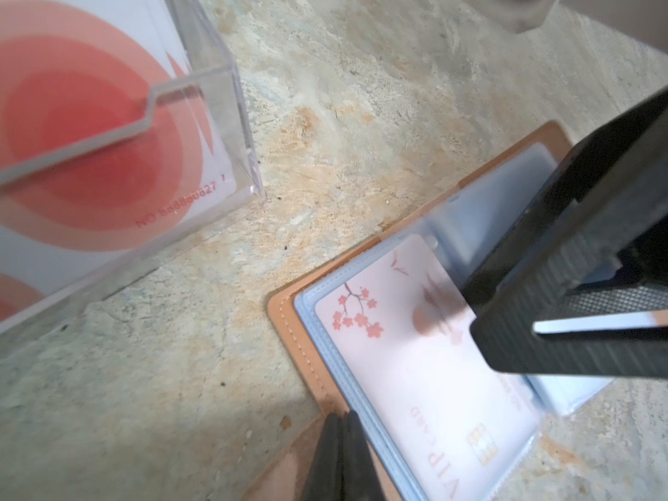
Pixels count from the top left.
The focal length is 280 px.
Input: Work out how far the surface at x=200, y=103 is from the pink cherry-blossom credit card seen at x=410, y=372.
A: 108 mm
B: 479 mm
C: 51 mm
D: 228 mm
Output: A
Input: Work out how far the surface at x=345, y=331 is from the surface at x=352, y=477.
A: 140 mm
B: 24 mm
C: 78 mm
D: 43 mm
Output: D
Input: Work out how far the surface at x=408, y=355 is from the surface at x=260, y=108.
A: 1073 mm
B: 509 mm
C: 241 mm
D: 114 mm
Output: D
Input: Work out how far the surface at x=241, y=454 is from the surface at x=104, y=71.
A: 184 mm
B: 104 mm
C: 325 mm
Output: B
